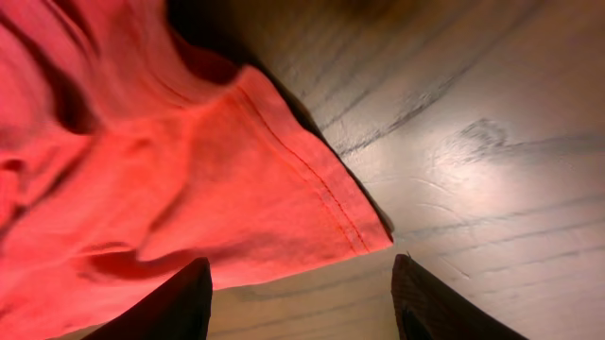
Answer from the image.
Do you need to move left to be aligned with the coral-red soft cloth T-shirt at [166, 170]?
=> yes
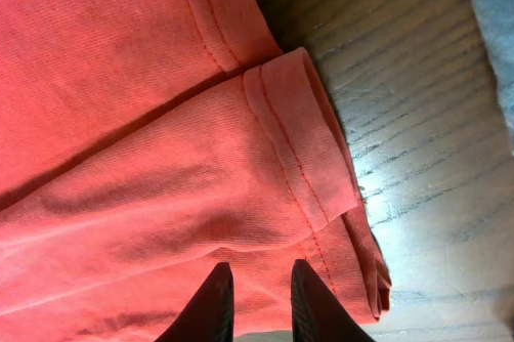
Do you need to move left to be aligned with the coral-red soft cloth T-shirt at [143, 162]?
=> yes
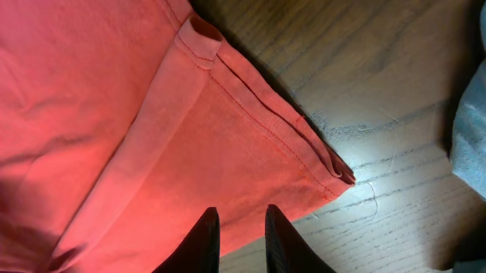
Do you need to move left to be aligned with the coral-red soft cloth T-shirt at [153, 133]?
=> yes
